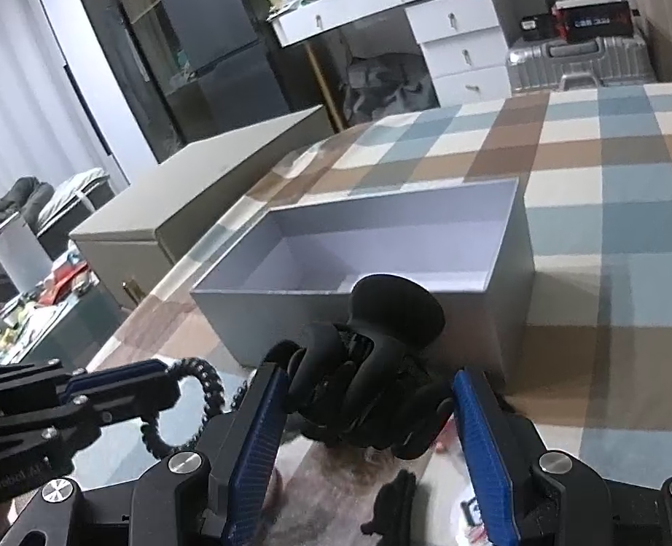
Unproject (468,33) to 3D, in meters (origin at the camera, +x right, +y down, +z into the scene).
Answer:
(0.479, -0.891, 1.449)

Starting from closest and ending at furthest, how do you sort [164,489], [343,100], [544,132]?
[164,489], [544,132], [343,100]

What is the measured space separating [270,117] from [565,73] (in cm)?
139.8

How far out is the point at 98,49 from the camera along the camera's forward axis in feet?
7.851

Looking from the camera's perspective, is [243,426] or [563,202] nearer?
[243,426]

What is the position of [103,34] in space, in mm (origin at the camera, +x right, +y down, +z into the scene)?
(-1536, -1507, 2322)

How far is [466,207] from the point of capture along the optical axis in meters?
0.254

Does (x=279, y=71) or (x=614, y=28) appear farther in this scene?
(x=279, y=71)

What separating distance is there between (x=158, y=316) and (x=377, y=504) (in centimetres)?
30.7

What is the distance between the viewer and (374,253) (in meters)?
0.309

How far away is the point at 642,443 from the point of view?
143 millimetres

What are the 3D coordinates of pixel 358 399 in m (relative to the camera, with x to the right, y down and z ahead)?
(0.006, 0.034, 0.116)

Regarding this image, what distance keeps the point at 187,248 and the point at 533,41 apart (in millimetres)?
1328

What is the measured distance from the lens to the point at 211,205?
55.4 cm

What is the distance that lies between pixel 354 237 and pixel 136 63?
2.738m

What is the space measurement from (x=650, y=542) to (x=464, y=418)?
0.055 metres

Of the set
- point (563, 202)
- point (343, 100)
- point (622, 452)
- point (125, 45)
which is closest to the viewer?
point (622, 452)

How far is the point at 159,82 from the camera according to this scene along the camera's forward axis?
243.4 cm

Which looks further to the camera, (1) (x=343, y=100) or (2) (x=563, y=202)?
(1) (x=343, y=100)

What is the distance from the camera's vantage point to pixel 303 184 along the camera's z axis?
54.0cm

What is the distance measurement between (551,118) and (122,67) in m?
2.820

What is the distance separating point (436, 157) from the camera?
0.466 m

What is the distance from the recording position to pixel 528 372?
0.202 metres
